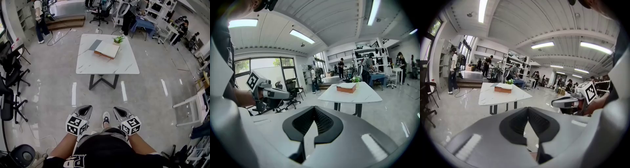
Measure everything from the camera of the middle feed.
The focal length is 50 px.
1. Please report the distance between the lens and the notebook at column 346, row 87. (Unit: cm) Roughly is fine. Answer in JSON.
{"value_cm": 54}
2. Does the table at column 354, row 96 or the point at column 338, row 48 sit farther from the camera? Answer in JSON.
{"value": "point at column 338, row 48"}
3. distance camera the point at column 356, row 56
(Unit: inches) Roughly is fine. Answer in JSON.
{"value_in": 73}
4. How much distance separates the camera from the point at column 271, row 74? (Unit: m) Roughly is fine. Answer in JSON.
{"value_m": 2.15}
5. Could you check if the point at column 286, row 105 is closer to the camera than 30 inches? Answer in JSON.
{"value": false}
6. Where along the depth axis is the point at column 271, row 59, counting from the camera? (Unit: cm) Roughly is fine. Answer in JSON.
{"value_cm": 211}
